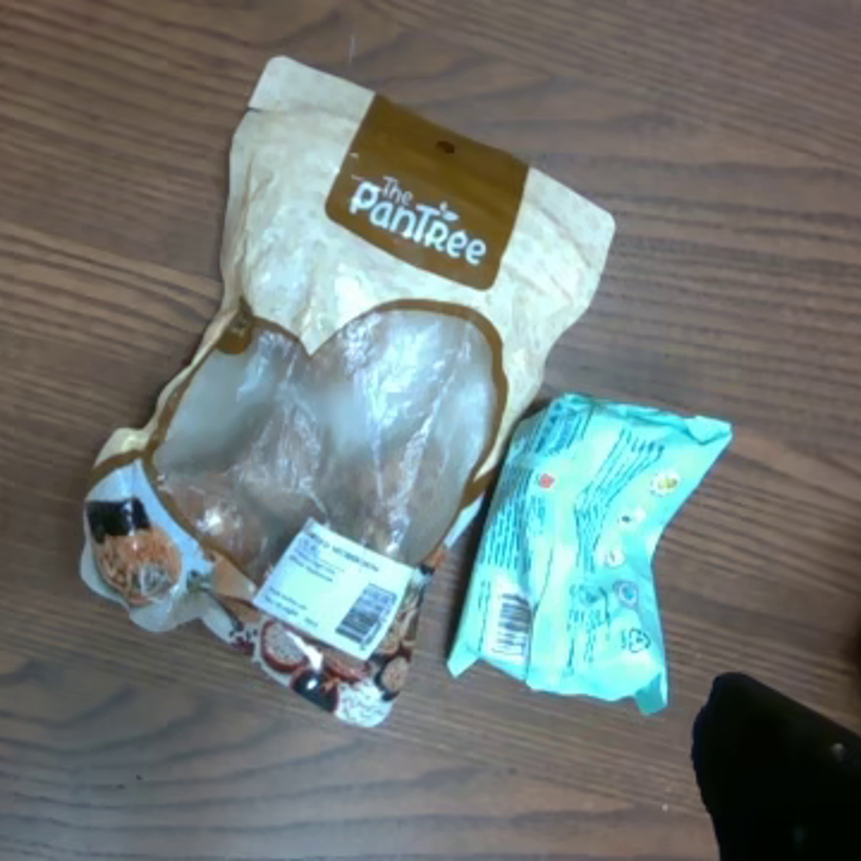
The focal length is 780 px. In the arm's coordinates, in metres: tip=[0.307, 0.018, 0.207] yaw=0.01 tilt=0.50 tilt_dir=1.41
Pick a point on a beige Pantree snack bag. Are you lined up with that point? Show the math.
Beige Pantree snack bag: at (281, 503)
Where the gripper would land: (271, 545)
Error right in the picture ≈ 0.003 m
Error up in the picture ≈ 0.016 m
Picture right, in the arm's axes = (cos(yaw), sin(yaw)) = (cos(0.01), sin(0.01)) = (1.000, 0.010)
Picture up, in the arm's axes = (-sin(yaw), cos(yaw)) = (-0.010, 1.000)
Move = error right × picture right + error up × picture up = 0.003 × (1.000, 0.010) + 0.016 × (-0.010, 1.000) = (0.003, 0.016) m
Target = tip + move = (0.307, 0.018) + (0.003, 0.016) = (0.310, 0.034) m
Distance to move = √(0.003² + 0.016²) = 0.016 m
Lined up (within 0.02 m)? 0.016 < 0.02, so yes
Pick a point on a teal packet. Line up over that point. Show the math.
Teal packet: at (611, 462)
Where the gripper would land: (271, 545)
Error right in the picture ≈ 0.123 m
Error up in the picture ≈ 0.031 m
Picture right, in the arm's axes = (cos(yaw), sin(yaw)) = (cos(0.01), sin(0.01)) = (1.000, 0.010)
Picture up, in the arm's axes = (-sin(yaw), cos(yaw)) = (-0.010, 1.000)
Move = error right × picture right + error up × picture up = 0.123 × (1.000, 0.010) + 0.031 × (-0.010, 1.000) = (0.123, 0.032) m
Target = tip + move = (0.307, 0.018) + (0.123, 0.032) = (0.430, 0.050) m
Distance to move = √(0.123² + 0.032²) = 0.127 m
Lined up before the move (within 0.02 m)? 0.127 ≥ 0.02, so no
